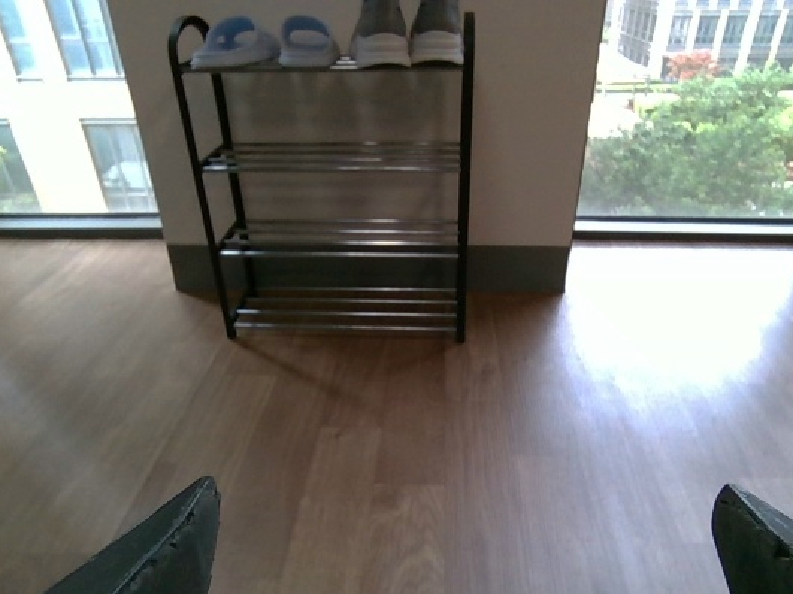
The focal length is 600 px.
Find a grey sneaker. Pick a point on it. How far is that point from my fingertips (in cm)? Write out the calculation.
Where the fingertips would meet: pixel (465, 498), depth ~ 10.0 cm
Grey sneaker: pixel (436, 29), depth ~ 91.9 cm
Forward = object depth - fingertip depth = 91.9 - 10.0 = 81.9 cm
Right of the fingertips ~ 2.1 cm
Down from the fingertips ~ -54.6 cm
Distance = sqrt(forward**2 + right**2 + down**2) = sqrt(81.9**2 + 2.1**2 + (-54.6)**2) = 98.5 cm
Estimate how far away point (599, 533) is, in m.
0.78
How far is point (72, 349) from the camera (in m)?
1.17
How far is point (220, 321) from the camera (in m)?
1.26
